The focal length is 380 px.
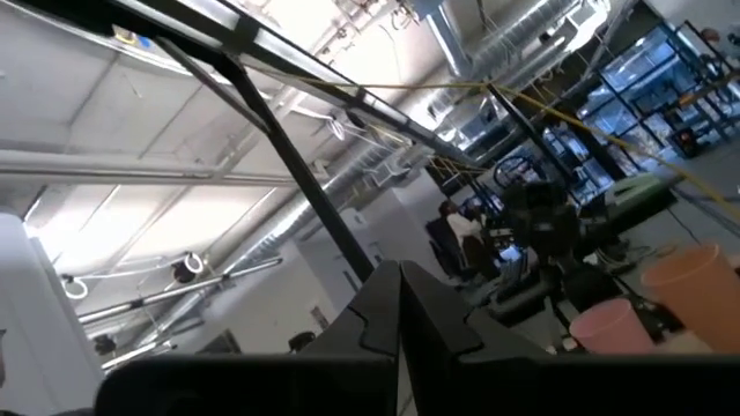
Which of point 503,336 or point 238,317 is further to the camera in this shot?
point 238,317

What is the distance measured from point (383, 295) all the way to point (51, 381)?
3.263 meters

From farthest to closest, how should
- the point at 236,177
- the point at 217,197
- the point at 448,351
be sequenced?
the point at 217,197, the point at 236,177, the point at 448,351

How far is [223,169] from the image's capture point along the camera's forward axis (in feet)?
11.927

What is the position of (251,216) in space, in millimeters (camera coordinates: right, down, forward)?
(-1560, 66, 5012)

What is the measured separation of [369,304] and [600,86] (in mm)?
6309

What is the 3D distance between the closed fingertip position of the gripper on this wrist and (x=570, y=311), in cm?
82.1

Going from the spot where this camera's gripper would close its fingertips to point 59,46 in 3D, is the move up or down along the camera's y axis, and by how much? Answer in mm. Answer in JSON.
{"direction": "up", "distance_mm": 981}

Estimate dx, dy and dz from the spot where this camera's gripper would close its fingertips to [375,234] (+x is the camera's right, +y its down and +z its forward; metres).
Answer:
(0.086, 0.292, 5.133)

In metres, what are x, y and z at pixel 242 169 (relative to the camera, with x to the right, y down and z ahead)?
(-1.342, -0.452, 3.993)

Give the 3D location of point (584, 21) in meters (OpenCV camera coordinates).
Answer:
(2.848, -2.509, 4.891)

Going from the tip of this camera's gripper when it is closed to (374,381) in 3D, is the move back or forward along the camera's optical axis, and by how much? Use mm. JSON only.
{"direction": "back", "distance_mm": 74}

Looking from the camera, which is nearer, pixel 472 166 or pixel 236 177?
pixel 236 177

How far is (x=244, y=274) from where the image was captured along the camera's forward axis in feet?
16.988

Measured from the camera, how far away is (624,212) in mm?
1069

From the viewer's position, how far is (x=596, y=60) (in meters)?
5.176

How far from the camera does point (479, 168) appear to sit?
5.142m

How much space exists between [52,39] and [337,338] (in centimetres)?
290.2

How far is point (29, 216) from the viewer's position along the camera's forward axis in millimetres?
2900

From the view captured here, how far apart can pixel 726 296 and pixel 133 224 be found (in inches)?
169.12

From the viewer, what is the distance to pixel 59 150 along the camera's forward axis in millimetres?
2645

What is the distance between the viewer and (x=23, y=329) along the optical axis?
2430 millimetres

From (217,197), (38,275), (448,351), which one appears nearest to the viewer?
(448,351)

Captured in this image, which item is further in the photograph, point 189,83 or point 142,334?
point 142,334

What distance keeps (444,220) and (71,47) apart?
4.067 meters

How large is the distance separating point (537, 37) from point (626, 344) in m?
5.410

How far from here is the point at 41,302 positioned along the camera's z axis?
2.646m
